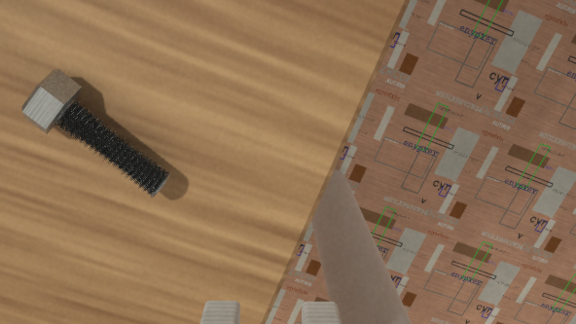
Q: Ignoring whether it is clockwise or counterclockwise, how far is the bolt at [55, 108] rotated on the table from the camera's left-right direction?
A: 42 degrees
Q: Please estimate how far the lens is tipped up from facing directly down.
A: 18 degrees
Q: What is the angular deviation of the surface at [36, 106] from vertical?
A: 90 degrees
